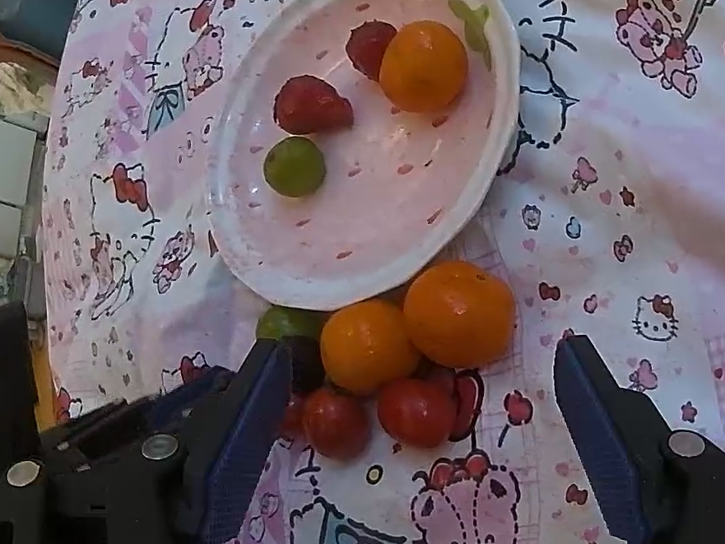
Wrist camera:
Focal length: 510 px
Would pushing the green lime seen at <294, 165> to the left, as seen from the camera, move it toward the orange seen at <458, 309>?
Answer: no
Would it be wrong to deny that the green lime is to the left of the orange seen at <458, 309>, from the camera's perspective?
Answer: yes
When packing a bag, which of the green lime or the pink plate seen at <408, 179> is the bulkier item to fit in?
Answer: the pink plate
